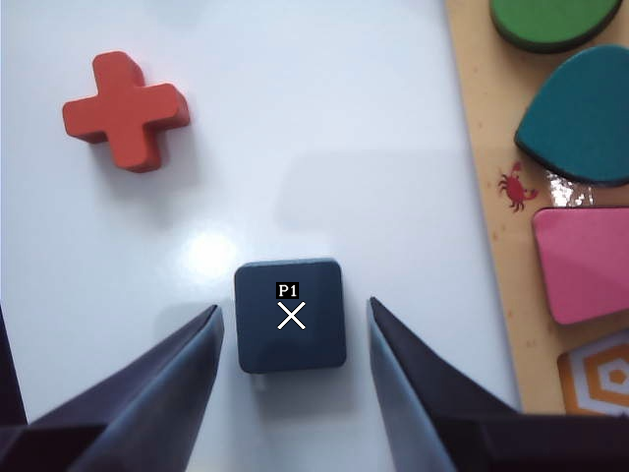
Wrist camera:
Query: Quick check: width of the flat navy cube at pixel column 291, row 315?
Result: Close to 3.5 cm.
